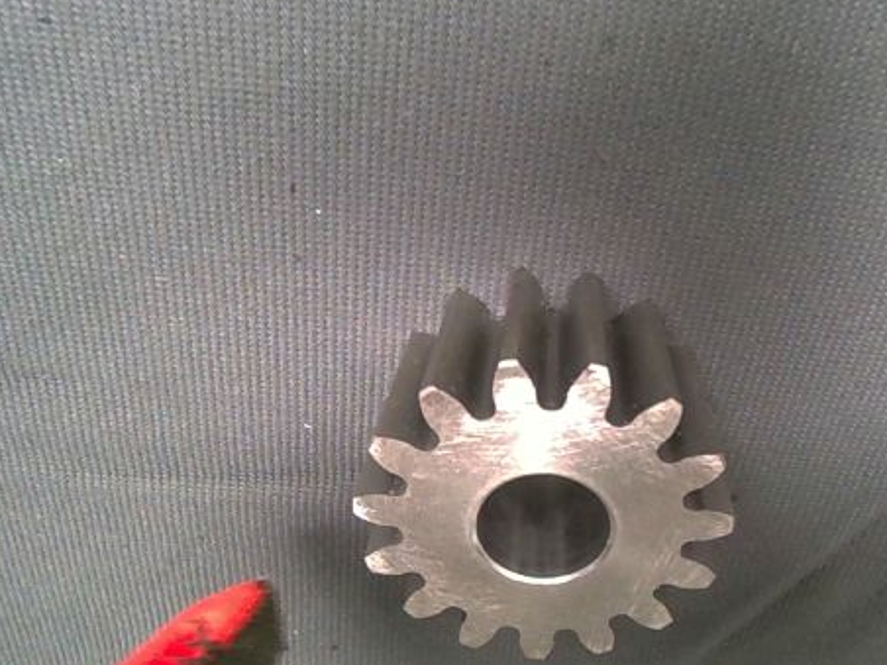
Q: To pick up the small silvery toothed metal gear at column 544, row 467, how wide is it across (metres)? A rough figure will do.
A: 0.04 metres.
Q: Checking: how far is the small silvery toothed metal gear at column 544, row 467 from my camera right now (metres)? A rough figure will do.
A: 0.08 metres.
